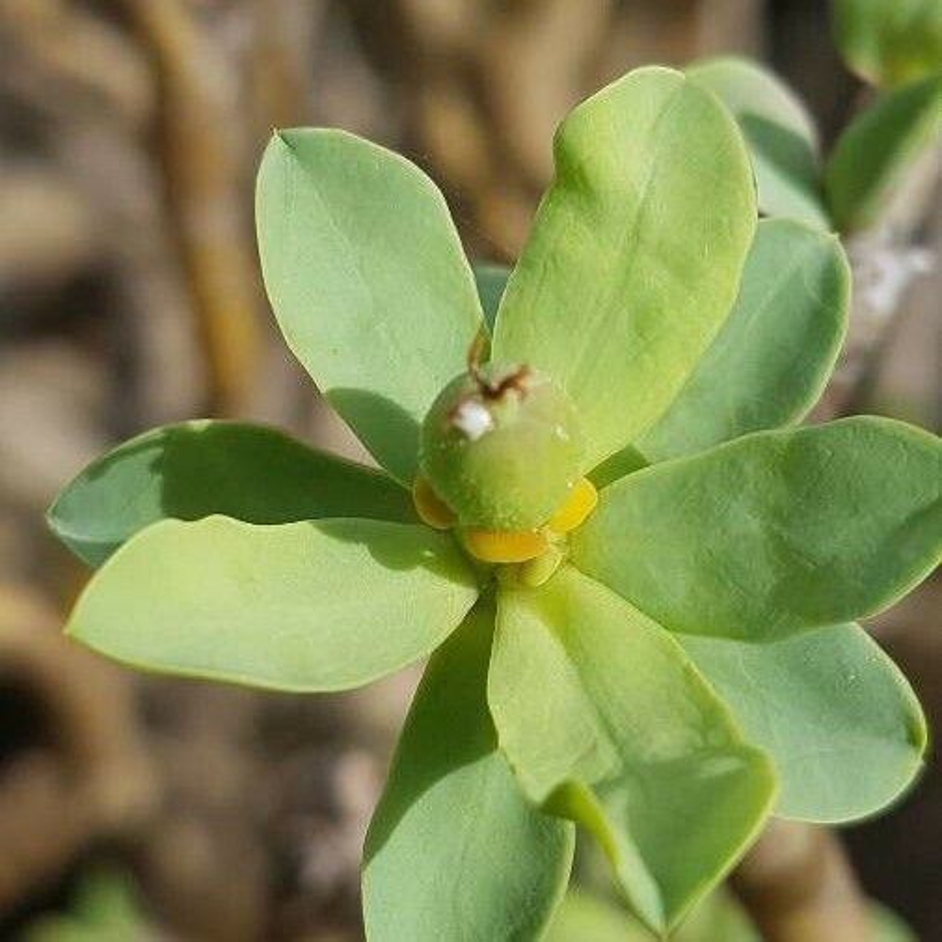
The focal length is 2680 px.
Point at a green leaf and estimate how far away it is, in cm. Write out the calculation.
Location: (276, 600)
Opposite edges: (75, 607), (473, 592)
Size in pixels = sqrt((473 - 75)**2 + (607 - 592)**2) = 398 px
Physical size ~ 1.7 cm
Distance = focal length * physical size / size in pixels = 2680 * 1.7 / 398 = 11.4 cm
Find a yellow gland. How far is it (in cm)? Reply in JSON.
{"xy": [505, 544], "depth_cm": 11.8}
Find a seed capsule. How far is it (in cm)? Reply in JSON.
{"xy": [501, 447], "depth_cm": 11.3}
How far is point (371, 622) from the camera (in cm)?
11.6
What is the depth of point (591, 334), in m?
0.122
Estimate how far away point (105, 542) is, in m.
0.124
